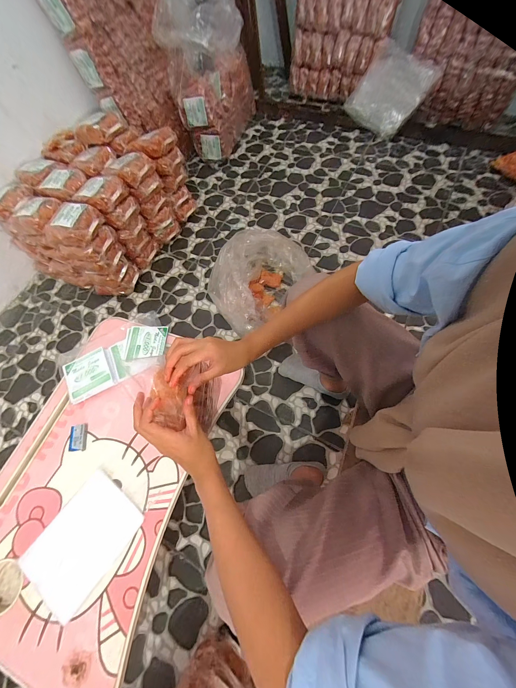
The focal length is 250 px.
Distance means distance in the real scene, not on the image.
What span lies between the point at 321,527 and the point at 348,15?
1.374m

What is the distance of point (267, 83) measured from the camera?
1.249 metres

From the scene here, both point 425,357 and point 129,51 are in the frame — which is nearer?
point 425,357

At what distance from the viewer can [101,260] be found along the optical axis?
2.664 feet

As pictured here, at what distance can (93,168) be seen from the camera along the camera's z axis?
82.2cm

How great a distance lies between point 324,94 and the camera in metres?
1.081

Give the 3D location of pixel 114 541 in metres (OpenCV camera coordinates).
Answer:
(-0.249, 0.341, 0.439)

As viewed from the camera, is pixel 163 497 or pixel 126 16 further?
pixel 126 16

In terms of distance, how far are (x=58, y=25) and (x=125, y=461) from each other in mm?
1199

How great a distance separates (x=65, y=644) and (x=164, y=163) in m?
1.210

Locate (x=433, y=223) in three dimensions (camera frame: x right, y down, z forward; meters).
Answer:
(0.600, -0.412, 0.871)

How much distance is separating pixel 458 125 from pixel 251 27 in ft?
3.013

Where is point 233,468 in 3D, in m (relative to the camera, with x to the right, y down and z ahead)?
(-0.067, 0.338, 0.689)

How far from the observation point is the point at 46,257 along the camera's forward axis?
2.911 ft

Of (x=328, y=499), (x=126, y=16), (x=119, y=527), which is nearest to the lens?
(x=328, y=499)

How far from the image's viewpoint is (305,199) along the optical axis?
3.364 ft

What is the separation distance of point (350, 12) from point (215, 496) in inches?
53.32

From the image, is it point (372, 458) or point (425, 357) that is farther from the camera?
point (372, 458)

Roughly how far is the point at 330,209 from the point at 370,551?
1.031 metres

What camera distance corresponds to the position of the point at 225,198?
1087 millimetres

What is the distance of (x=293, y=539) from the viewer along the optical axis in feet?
1.083

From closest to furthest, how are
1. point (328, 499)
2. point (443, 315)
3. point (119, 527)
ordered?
point (443, 315) → point (328, 499) → point (119, 527)

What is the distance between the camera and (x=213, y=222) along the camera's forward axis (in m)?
1.055
